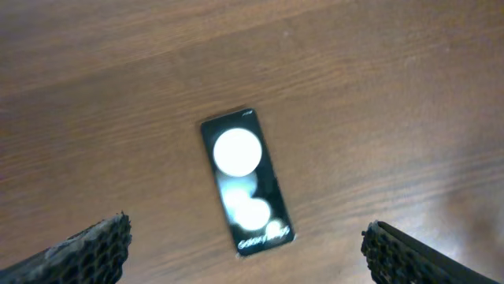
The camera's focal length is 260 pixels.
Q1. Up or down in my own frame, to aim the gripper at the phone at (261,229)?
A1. down

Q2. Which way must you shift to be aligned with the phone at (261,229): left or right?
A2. right

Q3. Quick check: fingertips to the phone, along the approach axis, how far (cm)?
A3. 15.0

